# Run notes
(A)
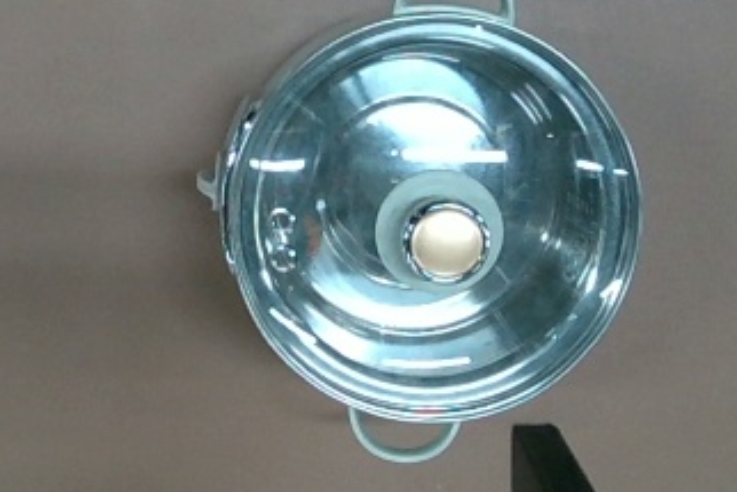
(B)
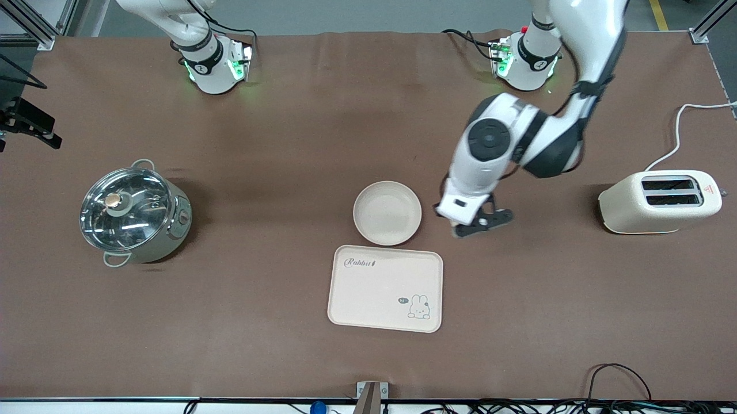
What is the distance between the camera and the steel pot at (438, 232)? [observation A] 18 inches
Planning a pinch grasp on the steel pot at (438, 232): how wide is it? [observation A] 10 inches
